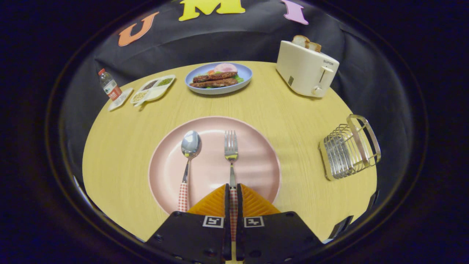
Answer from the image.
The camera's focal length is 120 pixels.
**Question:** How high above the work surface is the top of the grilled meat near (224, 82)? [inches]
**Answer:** It reaches 1.6 in.

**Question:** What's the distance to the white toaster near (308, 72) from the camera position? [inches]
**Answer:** Roughly 8.5 in.

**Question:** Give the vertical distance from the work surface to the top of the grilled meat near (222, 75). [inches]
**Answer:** It reaches 1.7 in.

